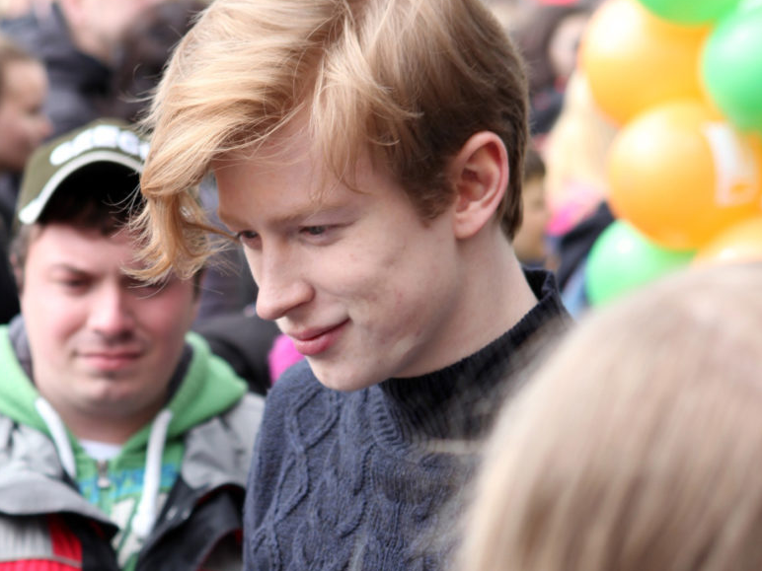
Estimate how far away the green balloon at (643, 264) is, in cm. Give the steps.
Edges: (587, 301), (693, 252)
Actual size ≈ 34.0 cm
Size in the image = √((693 − 587)² + (301 − 252)²) = 117 px
Focal length ≈ 1230 px
Distance = focal length × actual size / size in the image = 1230 × 34.0 / 117 = 357.4 cm
